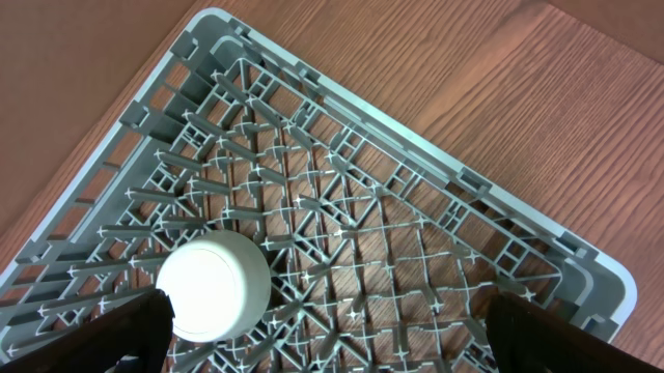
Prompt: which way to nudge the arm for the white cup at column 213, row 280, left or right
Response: Left

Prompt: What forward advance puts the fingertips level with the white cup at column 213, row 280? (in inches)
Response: Around 7.3 in

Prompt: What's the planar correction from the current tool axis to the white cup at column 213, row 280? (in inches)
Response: Left 4.5 in, down 5.8 in

